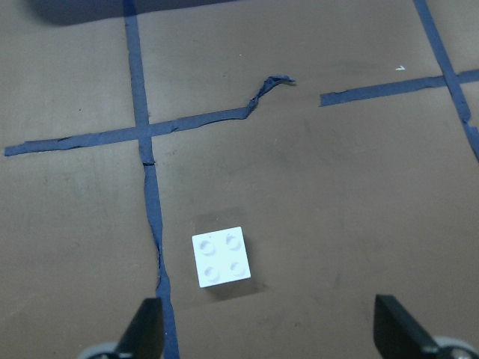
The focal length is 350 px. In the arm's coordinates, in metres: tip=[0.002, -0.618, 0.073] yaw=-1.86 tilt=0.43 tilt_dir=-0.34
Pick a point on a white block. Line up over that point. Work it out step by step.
White block: pixel (220, 250)
Where the gripper would land: (258, 301)
Error right in the image ≈ -0.024 m
Error up in the image ≈ 0.031 m
Image right, in the arm's axes = (cos(yaw), sin(yaw)) = (cos(-1.86), sin(-1.86)) = (-0.285, -0.958)
Image up, in the arm's axes = (-sin(yaw), cos(yaw)) = (0.958, -0.285)
Move = error right · image right + error up · image up = -0.024 · (-0.285, -0.958) + 0.031 · (0.958, -0.285) = (0.037, 0.014) m
Target = tip + move = (0.002, -0.618) + (0.037, 0.014) = (0.039, -0.604) m
Distance to move = √(0.037² + 0.014²) = 0.040 m
Lined up already (within 0.02 m)? 0.040 ≥ 0.02, so no
